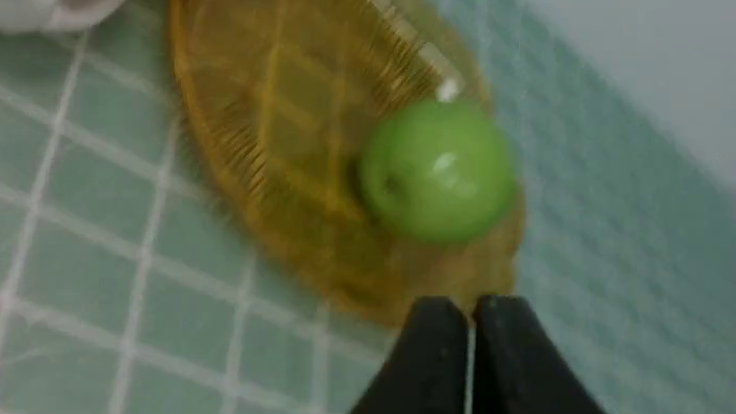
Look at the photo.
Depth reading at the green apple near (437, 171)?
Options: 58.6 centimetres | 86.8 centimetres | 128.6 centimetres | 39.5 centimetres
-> 39.5 centimetres
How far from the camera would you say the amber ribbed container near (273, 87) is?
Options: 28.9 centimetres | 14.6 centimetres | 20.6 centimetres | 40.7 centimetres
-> 40.7 centimetres
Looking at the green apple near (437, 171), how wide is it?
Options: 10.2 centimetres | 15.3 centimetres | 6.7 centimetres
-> 6.7 centimetres
